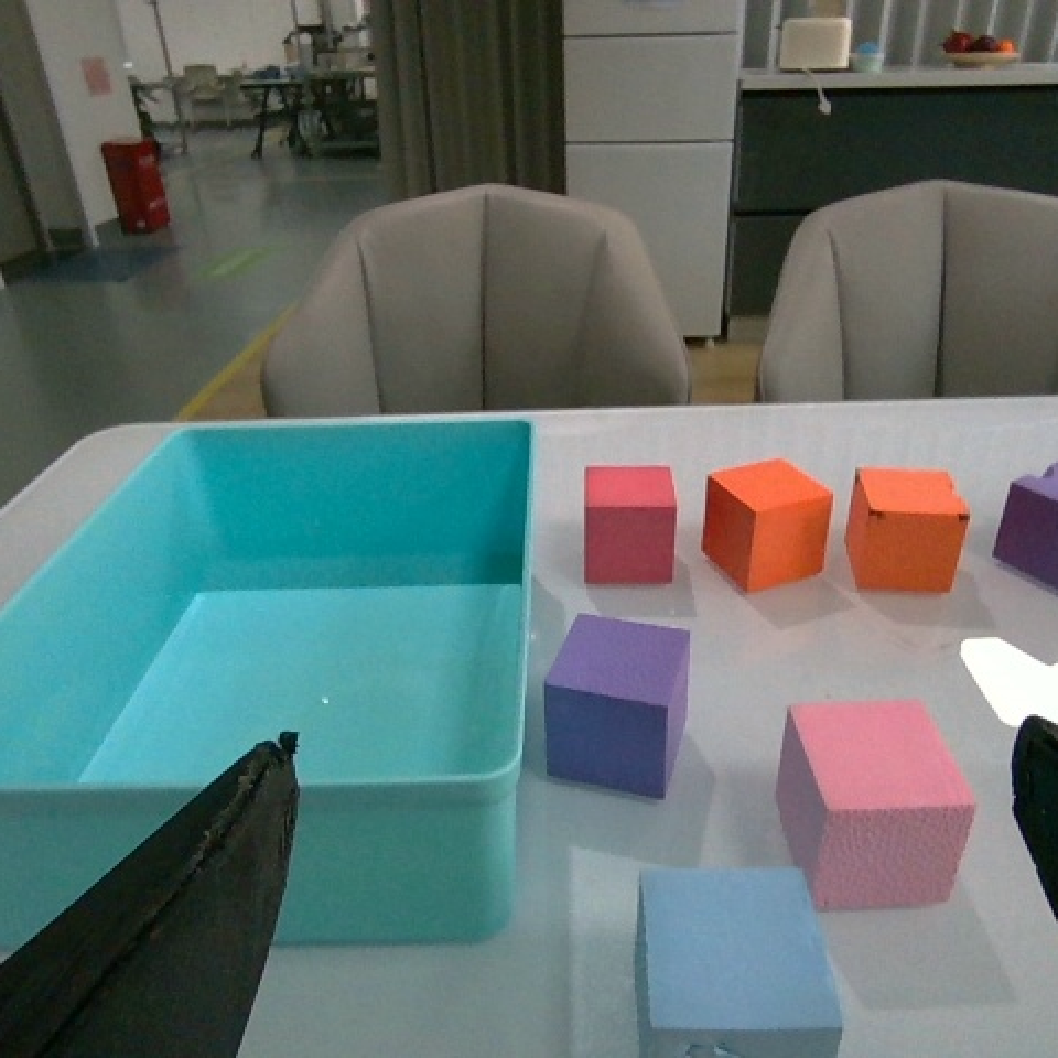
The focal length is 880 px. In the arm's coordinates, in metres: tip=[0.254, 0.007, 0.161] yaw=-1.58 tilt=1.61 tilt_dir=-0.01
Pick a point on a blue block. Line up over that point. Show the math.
Blue block: pixel (735, 979)
Where the gripper would land: below the picture
Offset right in the picture: about 0.054 m
Offset up in the picture: about 0.102 m
Picture right, in the arm's axes = (cos(yaw), sin(yaw)) = (cos(-1.58), sin(-1.58)) = (-0.009, -1.000)
Picture up, in the arm's axes = (-sin(yaw), cos(yaw)) = (1.000, -0.009)
Move = offset right * picture right + offset up * picture up = 0.054 * (-0.009, -1.000) + 0.102 * (1.000, -0.009) = (0.102, -0.055) m
New position = tip + move = (0.254, 0.007) + (0.102, -0.055) = (0.356, -0.048) m
Length of the move = sqrt(0.102^2 + (-0.055)^2) = 0.116 m
Lined up before moving (within 0.02 m)? 0.116 >= 0.02, so no
